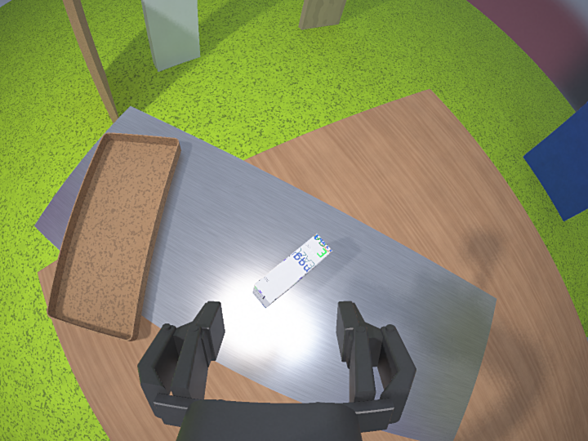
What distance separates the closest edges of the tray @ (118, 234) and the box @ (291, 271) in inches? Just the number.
5.0
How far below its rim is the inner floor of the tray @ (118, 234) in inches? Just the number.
0.7
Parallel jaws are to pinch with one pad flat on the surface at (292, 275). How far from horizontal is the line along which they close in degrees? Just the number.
90
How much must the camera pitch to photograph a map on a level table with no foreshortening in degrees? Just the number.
24
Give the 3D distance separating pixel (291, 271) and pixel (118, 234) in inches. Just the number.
8.8
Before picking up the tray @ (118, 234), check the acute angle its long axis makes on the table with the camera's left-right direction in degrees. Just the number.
85
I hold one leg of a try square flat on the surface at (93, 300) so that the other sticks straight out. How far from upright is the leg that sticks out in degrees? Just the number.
0
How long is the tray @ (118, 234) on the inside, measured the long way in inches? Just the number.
10.3
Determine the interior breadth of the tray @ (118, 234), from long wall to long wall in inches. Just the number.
4.8
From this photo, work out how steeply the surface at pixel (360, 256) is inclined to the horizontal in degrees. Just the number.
0
